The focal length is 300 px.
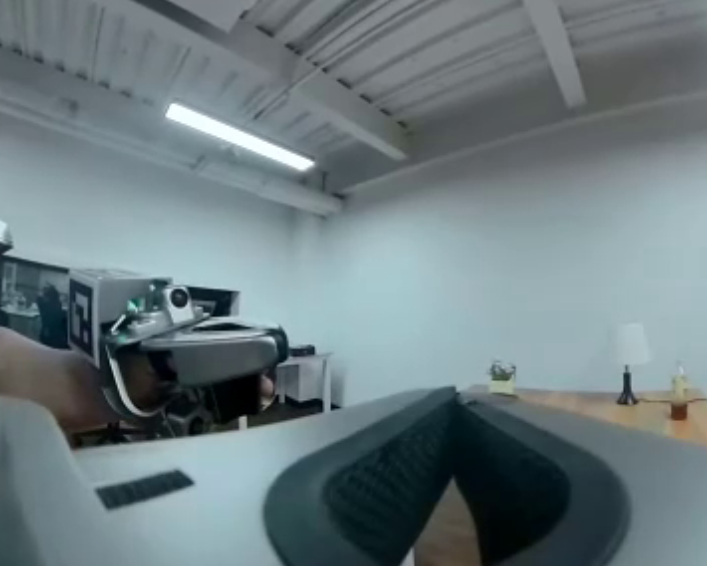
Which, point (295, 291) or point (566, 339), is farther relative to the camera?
point (295, 291)

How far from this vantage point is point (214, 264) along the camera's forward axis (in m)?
2.912

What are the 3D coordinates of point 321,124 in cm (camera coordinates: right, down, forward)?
(-31.9, -128.7, 235.6)

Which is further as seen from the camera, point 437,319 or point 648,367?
point 437,319

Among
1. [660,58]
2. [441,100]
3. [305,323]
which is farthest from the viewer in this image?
[305,323]

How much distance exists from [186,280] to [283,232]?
3.602 feet

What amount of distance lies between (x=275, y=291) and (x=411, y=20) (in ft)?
9.021

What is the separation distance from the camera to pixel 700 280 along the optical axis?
83.9 cm

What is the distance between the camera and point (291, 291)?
3.389 m

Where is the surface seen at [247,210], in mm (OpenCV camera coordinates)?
(-1091, -706, 3096)

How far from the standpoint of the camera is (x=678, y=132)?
0.837m

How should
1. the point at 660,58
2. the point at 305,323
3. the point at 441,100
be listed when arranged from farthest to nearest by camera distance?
the point at 305,323 → the point at 441,100 → the point at 660,58

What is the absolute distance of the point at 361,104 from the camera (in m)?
1.897

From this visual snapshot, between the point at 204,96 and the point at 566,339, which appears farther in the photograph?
the point at 204,96

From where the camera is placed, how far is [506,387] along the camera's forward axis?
113.3cm

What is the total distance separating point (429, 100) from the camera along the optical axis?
185.8 centimetres

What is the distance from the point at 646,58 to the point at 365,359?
9.973ft

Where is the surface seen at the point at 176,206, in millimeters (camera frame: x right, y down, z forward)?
(-1625, -629, 2660)

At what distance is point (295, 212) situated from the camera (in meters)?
3.420

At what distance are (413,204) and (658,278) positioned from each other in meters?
1.773

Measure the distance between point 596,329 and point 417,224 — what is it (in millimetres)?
1469

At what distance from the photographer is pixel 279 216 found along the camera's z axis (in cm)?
331.5

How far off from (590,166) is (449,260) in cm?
112.5
